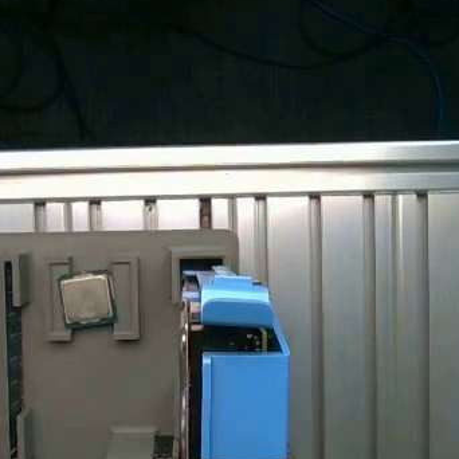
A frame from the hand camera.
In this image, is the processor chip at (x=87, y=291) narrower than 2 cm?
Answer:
No
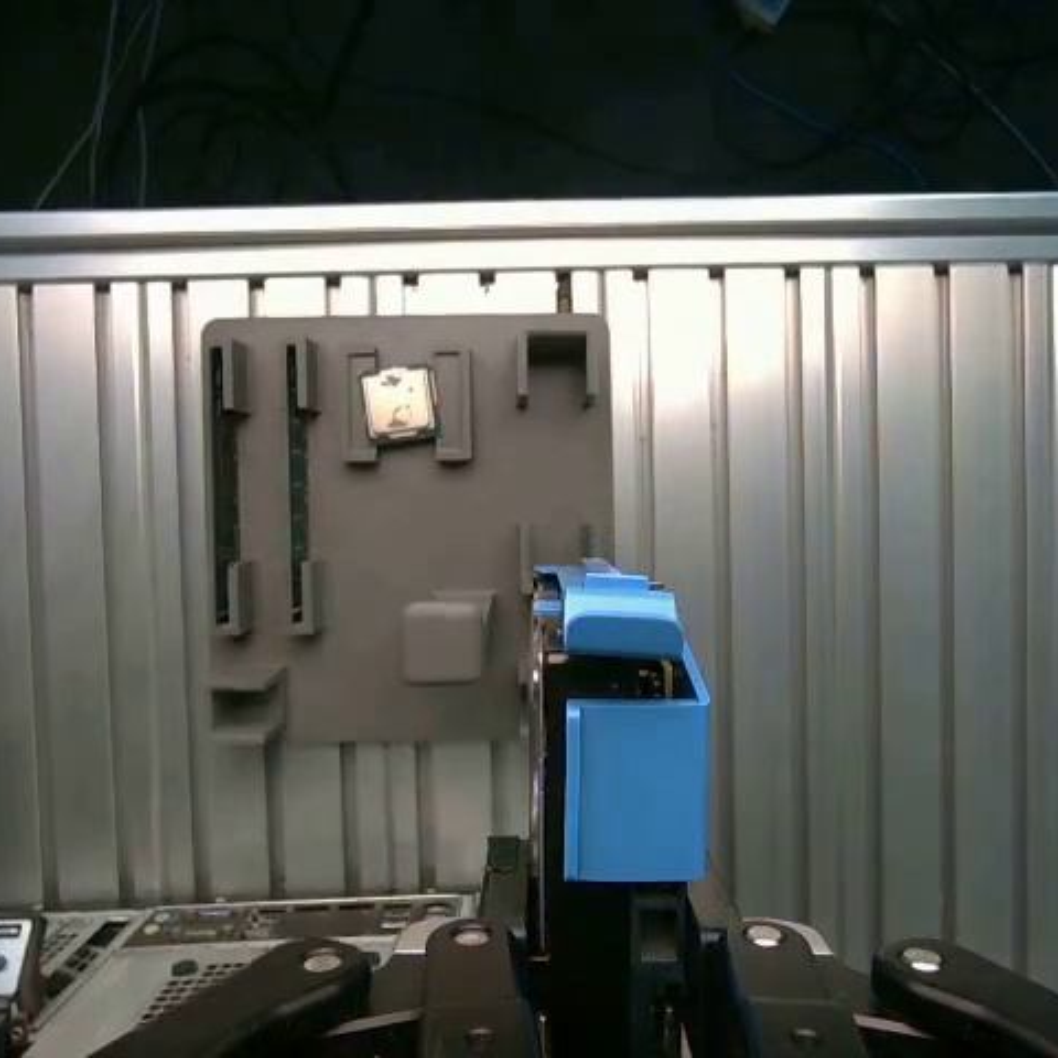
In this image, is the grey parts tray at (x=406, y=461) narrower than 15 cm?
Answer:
No
